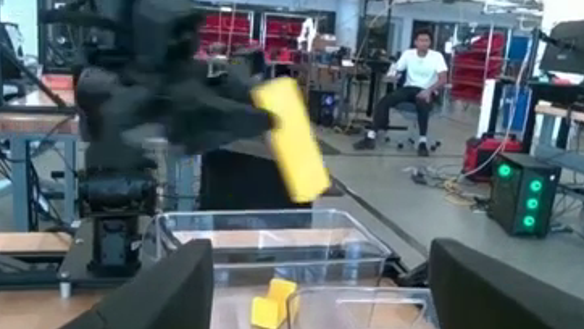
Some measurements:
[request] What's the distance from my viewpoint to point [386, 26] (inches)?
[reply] Point [386, 26] sits about 207.7 inches away.
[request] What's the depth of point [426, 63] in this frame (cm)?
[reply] Roughly 498.2 centimetres.
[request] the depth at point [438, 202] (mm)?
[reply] Maybe 3854 millimetres.
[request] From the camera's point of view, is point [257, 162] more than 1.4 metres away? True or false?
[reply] True
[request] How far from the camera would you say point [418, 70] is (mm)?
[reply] Somewhere near 5014 millimetres.
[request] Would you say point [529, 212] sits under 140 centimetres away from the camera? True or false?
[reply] False
